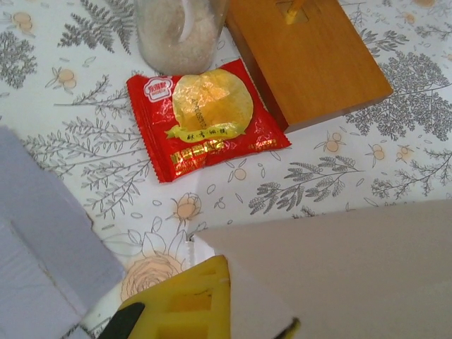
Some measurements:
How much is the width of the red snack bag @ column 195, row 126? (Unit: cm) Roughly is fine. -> 7 cm
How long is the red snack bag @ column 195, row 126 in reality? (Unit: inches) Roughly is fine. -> 4 in
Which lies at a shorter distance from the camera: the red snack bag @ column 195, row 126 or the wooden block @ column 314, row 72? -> The red snack bag
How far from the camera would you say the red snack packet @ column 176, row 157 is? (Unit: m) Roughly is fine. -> 0.19 m
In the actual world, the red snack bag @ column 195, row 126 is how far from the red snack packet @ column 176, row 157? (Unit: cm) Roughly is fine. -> 3 cm
